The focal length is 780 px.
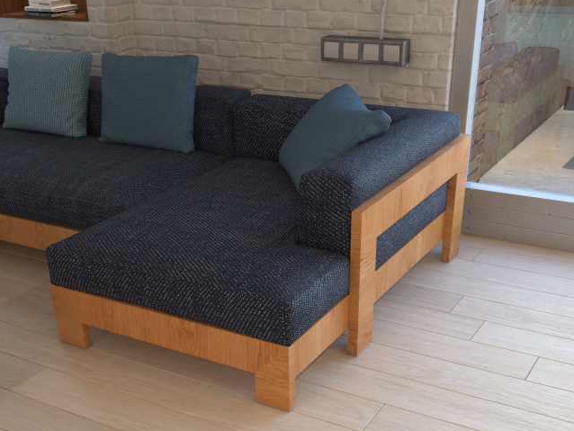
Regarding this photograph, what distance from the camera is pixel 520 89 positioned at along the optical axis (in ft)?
11.7

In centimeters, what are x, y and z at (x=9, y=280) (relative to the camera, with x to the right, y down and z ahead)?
(-123, 28, 344)

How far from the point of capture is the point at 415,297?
3197 mm

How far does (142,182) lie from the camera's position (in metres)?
3.34

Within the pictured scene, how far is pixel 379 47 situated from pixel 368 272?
1.33 metres

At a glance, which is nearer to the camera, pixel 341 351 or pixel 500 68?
pixel 341 351

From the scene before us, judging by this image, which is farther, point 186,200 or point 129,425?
point 186,200

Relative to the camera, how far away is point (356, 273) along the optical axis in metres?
2.65

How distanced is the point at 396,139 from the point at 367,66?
908 mm

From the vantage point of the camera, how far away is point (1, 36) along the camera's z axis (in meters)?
4.66

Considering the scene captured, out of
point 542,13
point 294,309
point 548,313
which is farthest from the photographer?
point 542,13

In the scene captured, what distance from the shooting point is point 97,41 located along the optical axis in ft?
14.2

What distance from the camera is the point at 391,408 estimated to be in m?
2.44

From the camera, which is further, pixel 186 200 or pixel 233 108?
pixel 233 108

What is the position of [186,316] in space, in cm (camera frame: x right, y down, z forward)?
(-32, 32, 252)

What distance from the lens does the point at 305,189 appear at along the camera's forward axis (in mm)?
2643

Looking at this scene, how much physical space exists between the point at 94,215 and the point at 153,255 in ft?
2.26

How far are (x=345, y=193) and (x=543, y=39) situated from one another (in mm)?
1410

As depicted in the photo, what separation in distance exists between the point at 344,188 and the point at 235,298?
509mm

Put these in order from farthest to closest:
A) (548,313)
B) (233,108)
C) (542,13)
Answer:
(233,108) → (542,13) → (548,313)

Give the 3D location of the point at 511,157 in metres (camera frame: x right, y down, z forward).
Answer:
(1.01, -0.25, 3.68)

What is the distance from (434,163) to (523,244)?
868 millimetres

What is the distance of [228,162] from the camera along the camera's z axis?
3.60m
